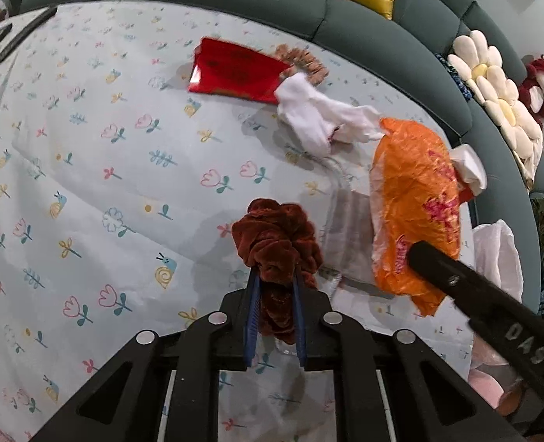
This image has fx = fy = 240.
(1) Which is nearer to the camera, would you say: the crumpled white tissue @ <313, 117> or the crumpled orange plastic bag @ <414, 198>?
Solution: crumpled orange plastic bag
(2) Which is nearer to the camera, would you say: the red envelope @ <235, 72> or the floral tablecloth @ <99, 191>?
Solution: floral tablecloth
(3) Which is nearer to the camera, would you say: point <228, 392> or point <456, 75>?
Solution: point <228, 392>
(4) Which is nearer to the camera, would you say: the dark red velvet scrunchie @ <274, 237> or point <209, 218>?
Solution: dark red velvet scrunchie @ <274, 237>
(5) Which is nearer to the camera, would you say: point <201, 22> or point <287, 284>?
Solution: point <287, 284>
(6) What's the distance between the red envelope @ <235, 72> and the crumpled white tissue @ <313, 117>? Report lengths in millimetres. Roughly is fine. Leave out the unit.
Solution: 90
